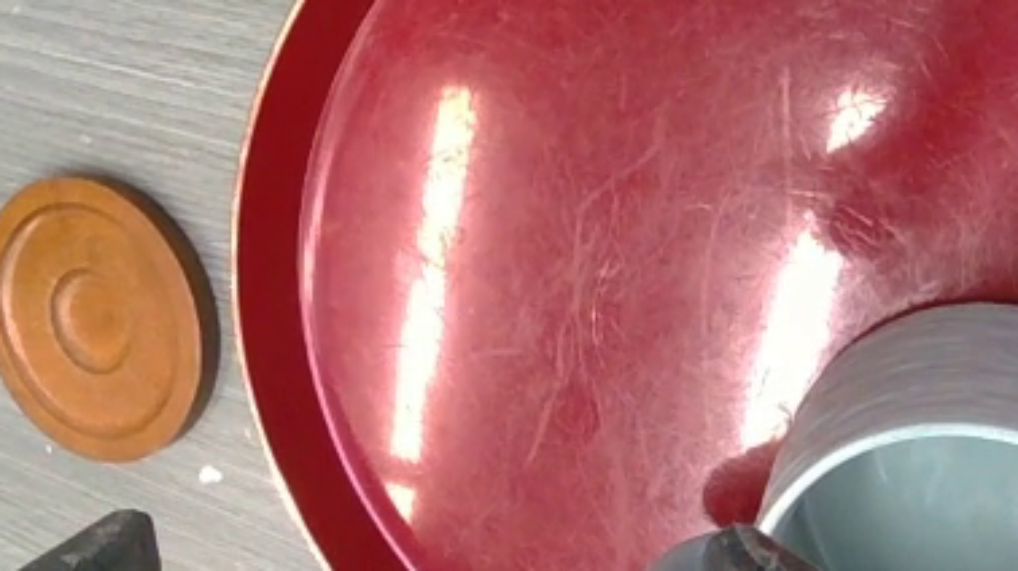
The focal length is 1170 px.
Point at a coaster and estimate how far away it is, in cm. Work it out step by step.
Pixel: (98, 292)
Opposite edges: (35, 187), (164, 445)
Size in pixels = √((164 − 35)² + (445 − 187)²) = 288 px
Real size ≈ 10.6 cm
Depth = focal length × real size ÷ size in pixels = 1170 × 10.6 ÷ 288 = 43.1 cm
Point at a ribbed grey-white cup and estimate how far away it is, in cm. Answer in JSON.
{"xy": [984, 483], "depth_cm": 30.9}
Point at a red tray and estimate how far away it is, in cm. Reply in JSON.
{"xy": [795, 44], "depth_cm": 30.7}
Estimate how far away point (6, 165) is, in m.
0.448
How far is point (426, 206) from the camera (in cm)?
36.9
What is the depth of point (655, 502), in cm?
36.1
